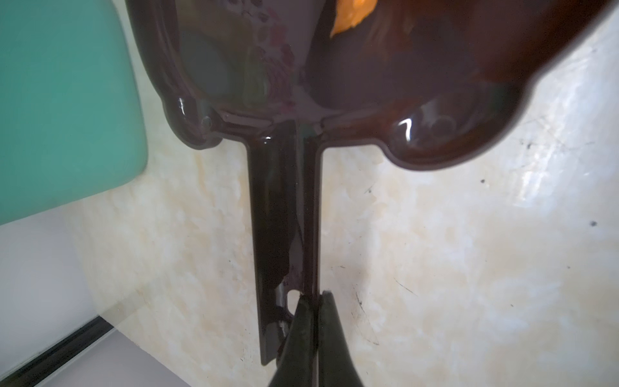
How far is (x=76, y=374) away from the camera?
0.42 meters

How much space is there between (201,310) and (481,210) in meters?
0.31

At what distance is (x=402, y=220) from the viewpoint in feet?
0.45

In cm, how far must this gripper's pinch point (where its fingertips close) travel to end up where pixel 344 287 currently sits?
8.6

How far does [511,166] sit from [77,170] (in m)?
0.30

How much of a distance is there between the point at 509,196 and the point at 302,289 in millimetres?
115

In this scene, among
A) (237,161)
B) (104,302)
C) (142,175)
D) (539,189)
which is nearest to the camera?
(539,189)

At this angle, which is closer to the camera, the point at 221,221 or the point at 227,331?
the point at 221,221

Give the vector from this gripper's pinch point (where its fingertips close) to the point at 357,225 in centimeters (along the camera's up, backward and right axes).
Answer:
(2.4, -5.8, 3.2)

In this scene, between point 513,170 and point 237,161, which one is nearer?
point 513,170

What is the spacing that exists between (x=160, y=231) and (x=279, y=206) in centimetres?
24.5

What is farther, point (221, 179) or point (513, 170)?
point (221, 179)

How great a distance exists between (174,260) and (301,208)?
0.838ft

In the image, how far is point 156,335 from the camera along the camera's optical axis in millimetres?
357

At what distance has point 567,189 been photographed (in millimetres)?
103

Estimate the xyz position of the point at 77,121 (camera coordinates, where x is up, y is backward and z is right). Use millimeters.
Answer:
(46, -166, -181)

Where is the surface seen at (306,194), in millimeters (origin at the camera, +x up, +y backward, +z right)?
(-3, -86, -2)

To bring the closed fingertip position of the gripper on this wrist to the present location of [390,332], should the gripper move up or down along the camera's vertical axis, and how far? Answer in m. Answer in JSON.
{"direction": "down", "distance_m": 0.055}

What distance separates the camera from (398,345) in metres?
0.17

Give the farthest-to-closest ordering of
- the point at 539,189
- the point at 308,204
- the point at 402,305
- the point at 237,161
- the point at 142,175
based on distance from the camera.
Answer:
the point at 142,175
the point at 237,161
the point at 402,305
the point at 539,189
the point at 308,204

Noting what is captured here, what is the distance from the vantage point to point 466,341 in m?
0.14

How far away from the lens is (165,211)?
24.6cm

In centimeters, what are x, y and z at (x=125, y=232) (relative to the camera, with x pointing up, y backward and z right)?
(-6.2, -30.0, -26.0)

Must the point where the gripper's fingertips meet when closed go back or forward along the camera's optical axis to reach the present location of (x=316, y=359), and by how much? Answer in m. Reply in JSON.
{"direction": "back", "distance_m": 0.027}

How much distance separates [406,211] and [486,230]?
0.138 feet

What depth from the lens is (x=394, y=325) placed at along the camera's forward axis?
0.16 meters

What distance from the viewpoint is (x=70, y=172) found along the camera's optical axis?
171 mm
